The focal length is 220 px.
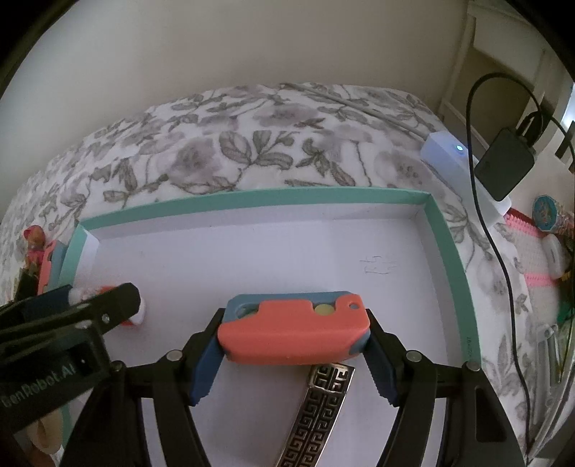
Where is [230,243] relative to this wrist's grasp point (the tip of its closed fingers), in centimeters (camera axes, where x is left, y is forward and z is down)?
(4.2, 1.7, -4.3)

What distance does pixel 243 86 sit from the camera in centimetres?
27.6

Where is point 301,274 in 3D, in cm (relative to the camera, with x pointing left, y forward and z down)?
(-0.6, 13.6, 1.3)

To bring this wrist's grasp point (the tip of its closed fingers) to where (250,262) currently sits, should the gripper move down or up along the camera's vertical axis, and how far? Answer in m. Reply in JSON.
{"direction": "up", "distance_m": 0.031}

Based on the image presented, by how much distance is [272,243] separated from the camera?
0.146 metres

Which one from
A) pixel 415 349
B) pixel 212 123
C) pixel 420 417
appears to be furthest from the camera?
pixel 212 123

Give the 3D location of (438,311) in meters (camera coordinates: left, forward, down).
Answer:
(-0.099, 0.122, 0.040)

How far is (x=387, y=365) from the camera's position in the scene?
70mm

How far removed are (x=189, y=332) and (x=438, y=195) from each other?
23.2 centimetres

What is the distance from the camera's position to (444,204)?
0.167 metres

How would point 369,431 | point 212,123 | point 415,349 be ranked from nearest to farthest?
point 369,431, point 415,349, point 212,123

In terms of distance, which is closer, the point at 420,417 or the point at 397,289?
the point at 420,417

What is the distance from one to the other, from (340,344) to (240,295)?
0.057 m

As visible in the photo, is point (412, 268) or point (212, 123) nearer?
point (412, 268)

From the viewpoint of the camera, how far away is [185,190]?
172 millimetres

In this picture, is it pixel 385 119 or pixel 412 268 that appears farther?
pixel 385 119

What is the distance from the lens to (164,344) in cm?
11.5

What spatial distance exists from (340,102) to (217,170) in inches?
7.76

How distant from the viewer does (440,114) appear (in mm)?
325

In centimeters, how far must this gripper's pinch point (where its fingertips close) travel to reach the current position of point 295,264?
3.1

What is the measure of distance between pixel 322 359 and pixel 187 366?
5.9 centimetres

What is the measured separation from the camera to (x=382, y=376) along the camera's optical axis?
0.074 metres

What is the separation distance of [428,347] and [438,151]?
0.187 m

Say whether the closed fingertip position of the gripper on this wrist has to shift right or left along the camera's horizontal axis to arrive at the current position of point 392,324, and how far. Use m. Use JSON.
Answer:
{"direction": "right", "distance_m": 0.061}

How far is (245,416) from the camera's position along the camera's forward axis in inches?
3.84

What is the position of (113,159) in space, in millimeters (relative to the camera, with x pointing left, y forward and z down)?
(245, 210, -129)

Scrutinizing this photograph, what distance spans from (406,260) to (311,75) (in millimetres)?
364
